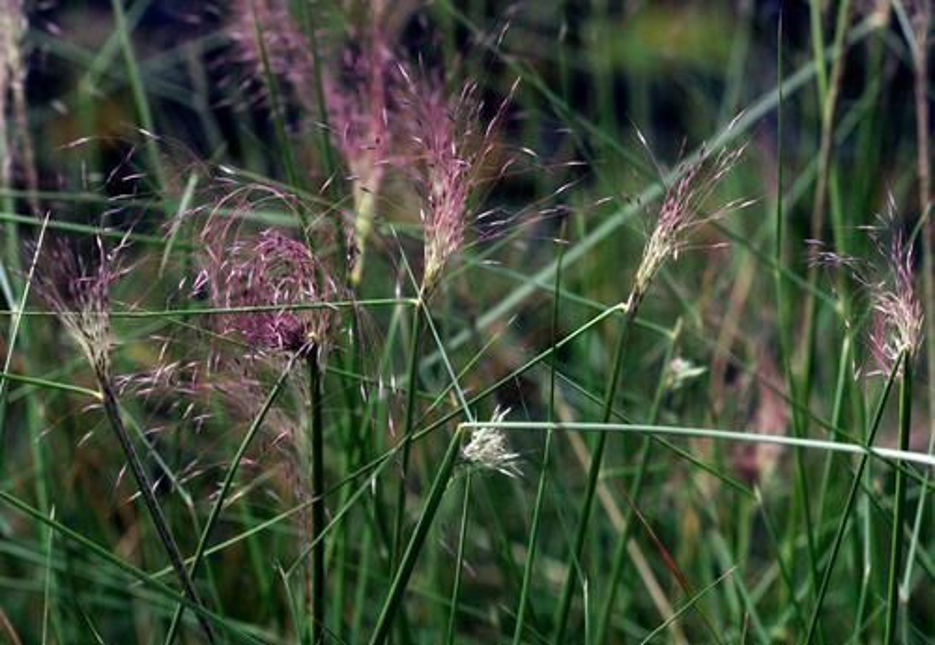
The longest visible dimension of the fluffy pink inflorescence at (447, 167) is 5.7 centimetres.
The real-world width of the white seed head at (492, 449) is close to 1.5 centimetres.
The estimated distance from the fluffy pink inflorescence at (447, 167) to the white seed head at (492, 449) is 7.9 centimetres.
